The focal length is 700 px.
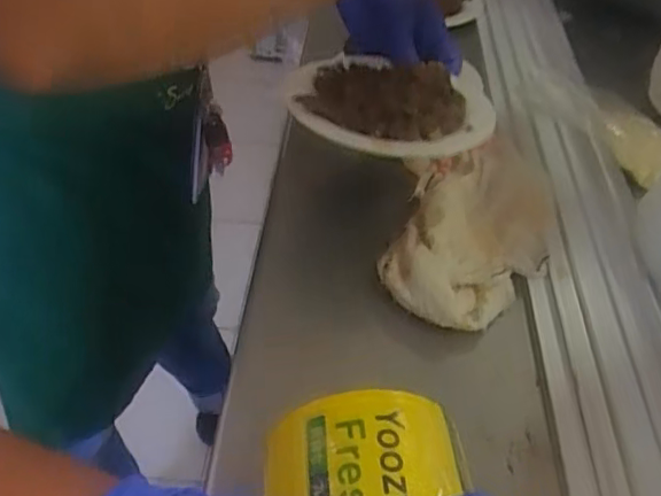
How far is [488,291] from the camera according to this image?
45.7 centimetres

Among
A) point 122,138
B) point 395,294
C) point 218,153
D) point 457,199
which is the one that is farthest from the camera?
point 218,153

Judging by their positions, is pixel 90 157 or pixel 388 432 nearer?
pixel 388 432

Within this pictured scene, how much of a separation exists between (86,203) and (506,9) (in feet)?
1.822

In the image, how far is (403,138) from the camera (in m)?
0.468

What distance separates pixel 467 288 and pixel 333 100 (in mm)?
160

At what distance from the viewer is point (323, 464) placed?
275 mm

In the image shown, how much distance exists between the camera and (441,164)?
0.572 m

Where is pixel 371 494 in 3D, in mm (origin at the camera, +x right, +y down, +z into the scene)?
(15, 93, 262)

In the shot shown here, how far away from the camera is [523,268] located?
48.5 cm

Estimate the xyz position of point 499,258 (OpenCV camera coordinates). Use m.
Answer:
(0.117, 0.008, 0.483)

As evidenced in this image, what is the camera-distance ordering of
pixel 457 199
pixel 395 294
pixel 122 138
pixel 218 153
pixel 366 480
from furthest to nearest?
pixel 218 153, pixel 122 138, pixel 457 199, pixel 395 294, pixel 366 480

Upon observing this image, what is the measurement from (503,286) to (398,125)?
129mm

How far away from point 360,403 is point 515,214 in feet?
0.925

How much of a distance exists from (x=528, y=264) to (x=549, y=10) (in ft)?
1.563

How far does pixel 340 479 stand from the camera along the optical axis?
26.7 centimetres

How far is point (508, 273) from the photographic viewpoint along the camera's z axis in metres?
0.475

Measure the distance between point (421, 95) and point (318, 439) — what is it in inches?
11.13

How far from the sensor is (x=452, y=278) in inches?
17.81

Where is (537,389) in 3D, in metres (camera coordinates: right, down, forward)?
(0.122, 0.084, 0.410)

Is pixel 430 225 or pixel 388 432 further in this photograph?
pixel 430 225

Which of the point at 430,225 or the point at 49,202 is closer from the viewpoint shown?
the point at 430,225

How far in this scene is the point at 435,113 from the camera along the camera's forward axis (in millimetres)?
481
